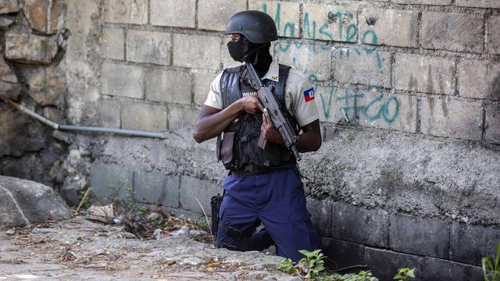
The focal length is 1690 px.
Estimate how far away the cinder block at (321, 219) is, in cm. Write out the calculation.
Edge pixels: (323, 199), (322, 236)
True size ≈ 27.0 cm
Size in the image = √((323 - 322)² + (236 - 199)²) = 37 px
Depth = focal length × true size / size in the image = 1690 × 27.0 / 37 = 1233.2 cm
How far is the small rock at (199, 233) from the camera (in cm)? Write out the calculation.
Edge pixels: (189, 233), (207, 232)
True size ≈ 14.1 cm
Size in the image = √((207 - 189)² + (233 - 232)²) = 18 px
Depth = focal length × true size / size in the image = 1690 × 14.1 / 18 = 1323.8 cm
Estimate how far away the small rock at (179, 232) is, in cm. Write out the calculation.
Edge pixels: (171, 233), (189, 232)
True size ≈ 14.1 cm
Size in the image = √((189 - 171)² + (233 - 232)²) = 18 px
Depth = focal length × true size / size in the image = 1690 × 14.1 / 18 = 1323.8 cm
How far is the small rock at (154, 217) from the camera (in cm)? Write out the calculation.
Edge pixels: (146, 217), (163, 217)
True size ≈ 13.8 cm
Size in the image = 163 - 146 = 17 px
Depth = focal length × true size / size in the image = 1690 × 13.8 / 17 = 1371.9 cm
